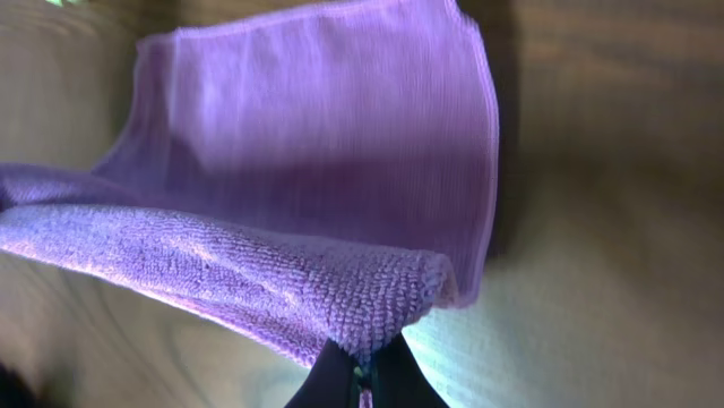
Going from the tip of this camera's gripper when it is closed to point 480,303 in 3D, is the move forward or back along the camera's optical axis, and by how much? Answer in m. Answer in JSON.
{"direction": "forward", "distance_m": 0.079}

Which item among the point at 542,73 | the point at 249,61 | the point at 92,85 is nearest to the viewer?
the point at 542,73

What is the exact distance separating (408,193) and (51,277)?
393 mm

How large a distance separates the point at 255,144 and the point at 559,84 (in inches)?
6.85

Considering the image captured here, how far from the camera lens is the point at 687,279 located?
0.14m

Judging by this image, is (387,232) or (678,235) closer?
(678,235)

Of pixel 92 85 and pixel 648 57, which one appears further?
pixel 92 85

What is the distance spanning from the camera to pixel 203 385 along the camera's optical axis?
260mm

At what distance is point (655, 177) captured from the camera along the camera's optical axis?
14.4cm

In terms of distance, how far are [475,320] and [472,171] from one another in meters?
0.07

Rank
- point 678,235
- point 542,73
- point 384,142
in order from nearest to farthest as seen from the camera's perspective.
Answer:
1. point 678,235
2. point 542,73
3. point 384,142

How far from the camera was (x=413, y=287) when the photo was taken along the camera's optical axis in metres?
0.08

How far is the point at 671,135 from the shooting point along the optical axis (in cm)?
14.3

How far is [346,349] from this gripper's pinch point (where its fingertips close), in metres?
0.03

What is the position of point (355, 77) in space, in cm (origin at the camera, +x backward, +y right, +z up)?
(-20.4, -0.2, 6.9)

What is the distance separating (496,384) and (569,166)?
4.11 inches

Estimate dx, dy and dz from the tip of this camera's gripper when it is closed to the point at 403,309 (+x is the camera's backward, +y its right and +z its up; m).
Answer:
(0.015, 0.010, 0.012)

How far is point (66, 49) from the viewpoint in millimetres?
375

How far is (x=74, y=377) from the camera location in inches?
13.43

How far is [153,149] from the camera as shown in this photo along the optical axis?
291mm

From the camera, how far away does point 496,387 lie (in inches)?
6.64

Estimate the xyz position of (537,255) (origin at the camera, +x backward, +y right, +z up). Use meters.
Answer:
(-0.163, 0.080, -0.024)

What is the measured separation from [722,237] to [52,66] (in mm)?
549

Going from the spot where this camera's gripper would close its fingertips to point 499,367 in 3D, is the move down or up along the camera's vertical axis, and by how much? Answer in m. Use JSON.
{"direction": "down", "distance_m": 0.041}

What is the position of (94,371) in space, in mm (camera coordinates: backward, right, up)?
(-326, -237, -151)

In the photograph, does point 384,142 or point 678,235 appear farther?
point 384,142

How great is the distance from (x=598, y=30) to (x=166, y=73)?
286 mm
